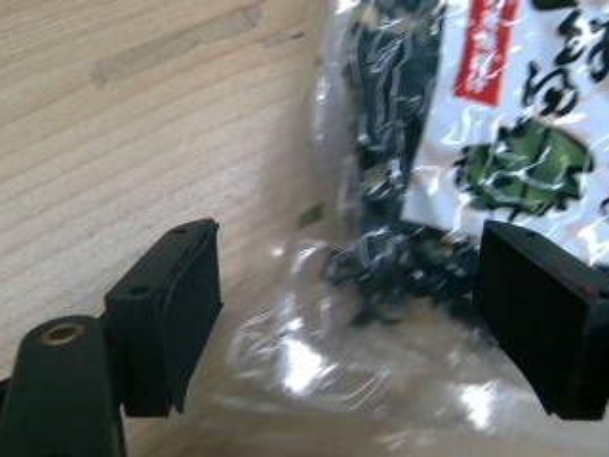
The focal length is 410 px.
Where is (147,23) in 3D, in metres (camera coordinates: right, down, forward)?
(-0.053, -0.069, 0.139)

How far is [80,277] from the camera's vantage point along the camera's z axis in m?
0.11

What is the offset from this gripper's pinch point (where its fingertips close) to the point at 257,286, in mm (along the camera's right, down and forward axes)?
(-24, 9, 3)

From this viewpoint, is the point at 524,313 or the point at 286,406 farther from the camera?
the point at 286,406

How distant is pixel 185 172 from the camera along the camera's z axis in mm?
124

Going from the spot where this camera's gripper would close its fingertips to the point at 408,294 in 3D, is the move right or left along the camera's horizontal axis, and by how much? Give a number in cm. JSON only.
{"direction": "right", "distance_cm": 1.8}

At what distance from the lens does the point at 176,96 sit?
132mm

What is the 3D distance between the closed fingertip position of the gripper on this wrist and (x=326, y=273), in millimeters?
9

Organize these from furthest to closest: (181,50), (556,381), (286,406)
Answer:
(181,50)
(286,406)
(556,381)

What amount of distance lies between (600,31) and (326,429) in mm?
129

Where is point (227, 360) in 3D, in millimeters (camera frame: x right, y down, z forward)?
(-20, 35, 109)

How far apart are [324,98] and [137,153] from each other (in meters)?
0.06

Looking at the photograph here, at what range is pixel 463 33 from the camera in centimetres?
11.1

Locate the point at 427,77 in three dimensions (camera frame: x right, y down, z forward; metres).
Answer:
(0.033, -0.040, 0.110)

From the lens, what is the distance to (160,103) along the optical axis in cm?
13.0

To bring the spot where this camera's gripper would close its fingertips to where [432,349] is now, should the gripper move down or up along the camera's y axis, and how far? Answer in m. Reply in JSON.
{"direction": "down", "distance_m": 0.027}

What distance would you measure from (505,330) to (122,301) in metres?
0.07

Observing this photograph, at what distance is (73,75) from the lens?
5.07 inches

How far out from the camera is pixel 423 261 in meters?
0.11

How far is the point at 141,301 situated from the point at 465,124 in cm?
9.0

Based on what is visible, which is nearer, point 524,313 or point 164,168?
point 524,313

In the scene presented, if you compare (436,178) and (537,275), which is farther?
(436,178)

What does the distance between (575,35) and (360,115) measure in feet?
0.20

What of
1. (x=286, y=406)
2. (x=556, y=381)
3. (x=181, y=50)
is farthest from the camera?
(x=181, y=50)

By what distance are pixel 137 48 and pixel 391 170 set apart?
0.09 metres

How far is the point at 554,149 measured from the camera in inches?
4.25

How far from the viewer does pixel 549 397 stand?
0.07m
